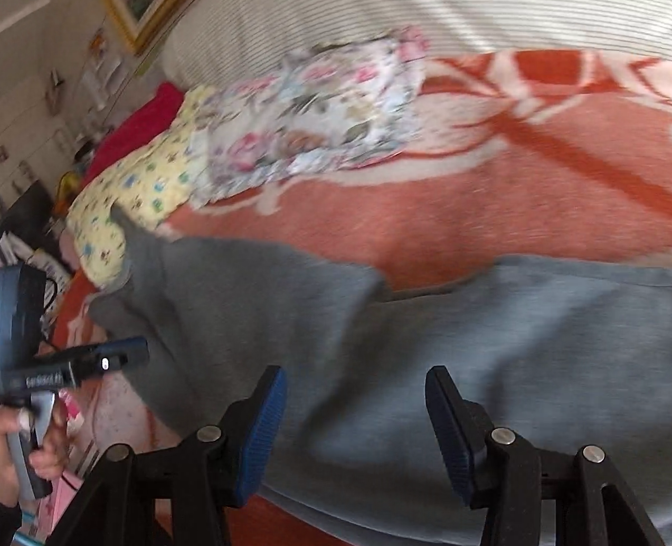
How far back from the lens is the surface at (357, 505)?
The camera is 13.8 centimetres from the surface at (357, 505).
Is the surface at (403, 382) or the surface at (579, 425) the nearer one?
Closer: the surface at (579, 425)
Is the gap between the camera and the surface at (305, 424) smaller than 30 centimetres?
Yes
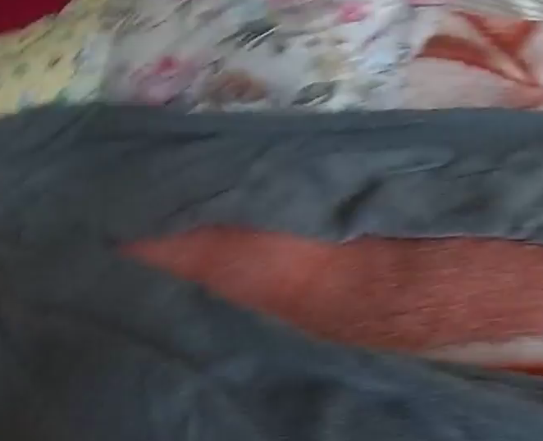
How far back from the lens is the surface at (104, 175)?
The camera is 38.1 centimetres from the surface at (104, 175).
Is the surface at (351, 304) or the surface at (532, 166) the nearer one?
Closer: the surface at (351, 304)
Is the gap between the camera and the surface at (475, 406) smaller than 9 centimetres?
No
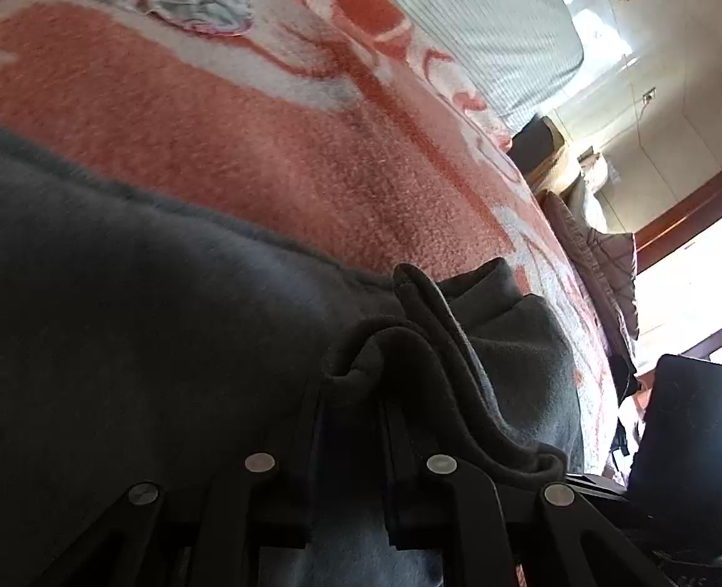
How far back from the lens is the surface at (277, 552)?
The camera is 9.9 centimetres from the surface at (277, 552).
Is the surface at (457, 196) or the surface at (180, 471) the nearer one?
Closer: the surface at (180, 471)
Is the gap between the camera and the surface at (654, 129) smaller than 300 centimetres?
Yes
